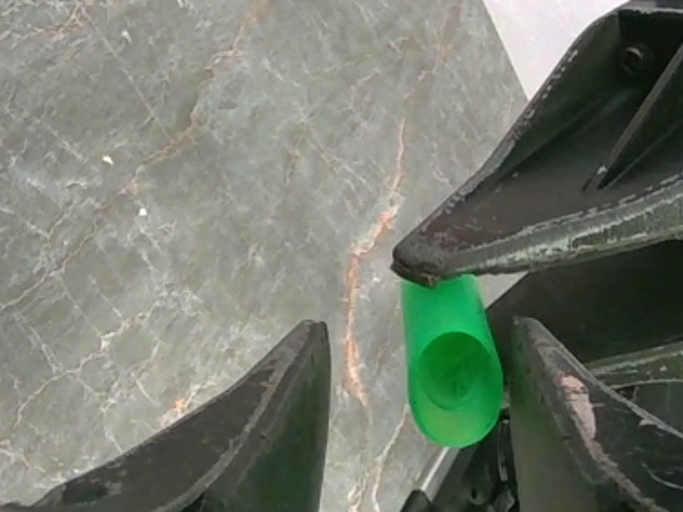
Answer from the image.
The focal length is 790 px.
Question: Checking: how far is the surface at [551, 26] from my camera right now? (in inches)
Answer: 24.9 in, roughly.

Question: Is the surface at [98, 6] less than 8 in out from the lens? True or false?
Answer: False.

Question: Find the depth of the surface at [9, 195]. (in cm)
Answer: The surface at [9, 195] sits about 28.4 cm away.

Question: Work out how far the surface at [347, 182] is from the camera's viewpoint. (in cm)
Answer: The surface at [347, 182] sits about 42.7 cm away.

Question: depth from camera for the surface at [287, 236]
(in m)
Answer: The surface at [287, 236] sits about 0.383 m away.

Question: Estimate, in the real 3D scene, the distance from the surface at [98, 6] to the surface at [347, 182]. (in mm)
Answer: ~154 mm

